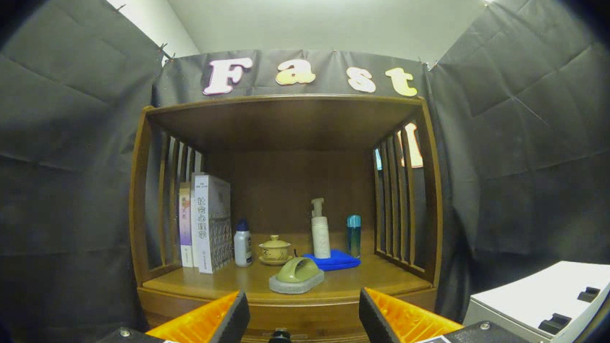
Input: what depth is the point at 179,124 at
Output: 18.1in
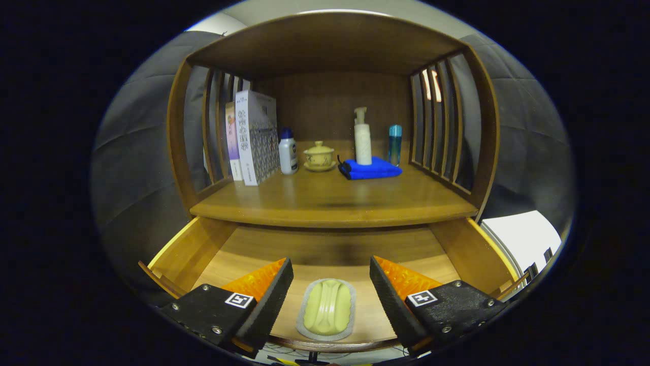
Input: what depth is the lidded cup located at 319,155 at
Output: 15.5in
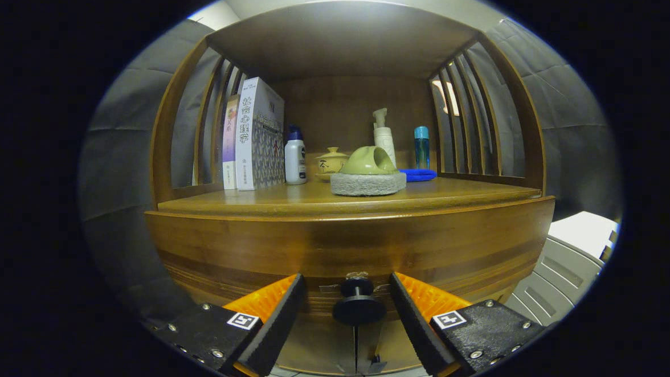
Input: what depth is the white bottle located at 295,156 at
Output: 14.3in
